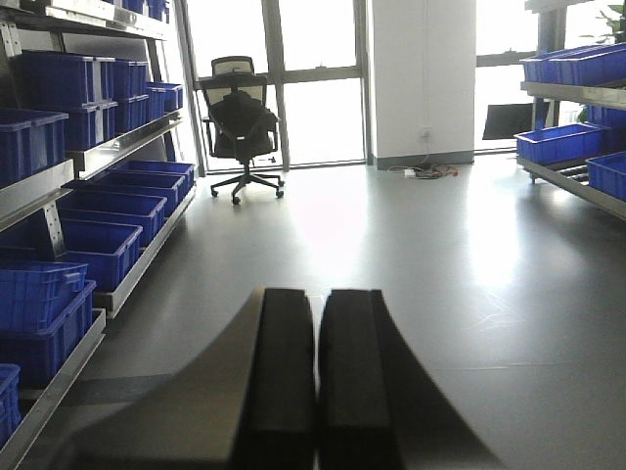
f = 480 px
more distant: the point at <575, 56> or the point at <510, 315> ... The point at <575, 56>.
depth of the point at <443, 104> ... 4.40 metres.
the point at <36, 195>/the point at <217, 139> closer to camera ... The point at <36, 195>.
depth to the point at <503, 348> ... 1.71 metres.
